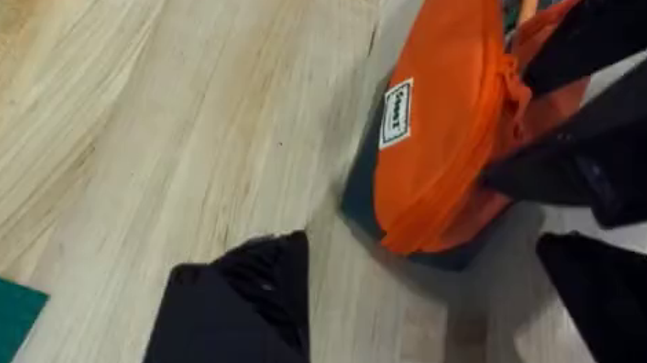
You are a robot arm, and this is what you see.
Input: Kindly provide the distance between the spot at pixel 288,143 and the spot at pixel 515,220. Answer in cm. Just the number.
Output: 14.2
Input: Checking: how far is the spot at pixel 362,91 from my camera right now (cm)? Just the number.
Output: 32.5
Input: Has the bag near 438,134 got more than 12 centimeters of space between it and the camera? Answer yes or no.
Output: yes
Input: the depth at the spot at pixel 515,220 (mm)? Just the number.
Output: 300
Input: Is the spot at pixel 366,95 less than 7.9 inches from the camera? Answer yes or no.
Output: no
